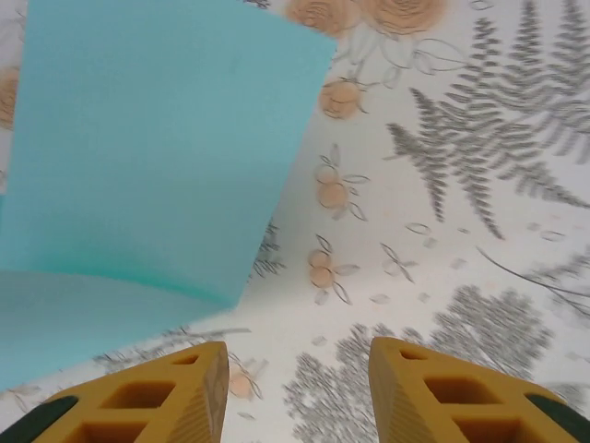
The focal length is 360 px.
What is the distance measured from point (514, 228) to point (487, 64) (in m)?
0.08

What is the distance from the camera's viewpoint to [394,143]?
0.16 meters

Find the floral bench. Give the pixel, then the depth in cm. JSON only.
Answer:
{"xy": [460, 231], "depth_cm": 16.2}

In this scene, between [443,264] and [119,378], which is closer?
[119,378]

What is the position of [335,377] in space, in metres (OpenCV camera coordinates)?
(0.020, 0.070, 0.162)

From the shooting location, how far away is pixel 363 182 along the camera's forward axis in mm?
164

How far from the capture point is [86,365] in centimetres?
16.7

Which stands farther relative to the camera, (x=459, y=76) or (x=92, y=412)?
(x=459, y=76)

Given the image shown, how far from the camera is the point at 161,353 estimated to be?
0.543 ft

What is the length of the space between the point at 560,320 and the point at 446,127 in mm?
99

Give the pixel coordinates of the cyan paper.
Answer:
[158, 138]

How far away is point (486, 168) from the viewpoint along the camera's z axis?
6.40 inches

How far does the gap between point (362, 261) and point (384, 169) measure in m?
0.04

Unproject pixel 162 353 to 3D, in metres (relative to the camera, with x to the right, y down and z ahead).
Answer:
(-0.059, 0.061, 0.165)

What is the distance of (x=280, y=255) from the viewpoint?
0.540 feet

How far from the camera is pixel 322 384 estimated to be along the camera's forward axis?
16.2cm

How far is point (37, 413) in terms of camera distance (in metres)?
0.06

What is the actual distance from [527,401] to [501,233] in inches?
4.63

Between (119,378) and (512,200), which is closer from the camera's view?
(119,378)
